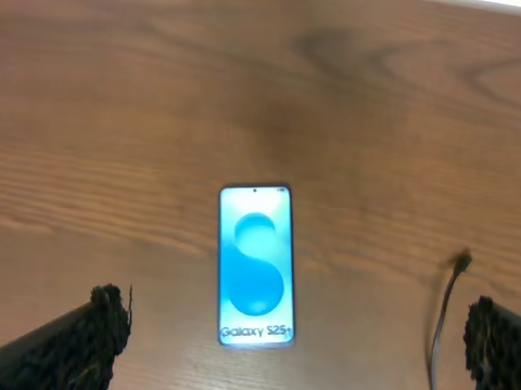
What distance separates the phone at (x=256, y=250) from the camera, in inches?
14.1in

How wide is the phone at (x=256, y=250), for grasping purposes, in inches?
2.9in

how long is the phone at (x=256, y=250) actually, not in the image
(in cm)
15.9cm

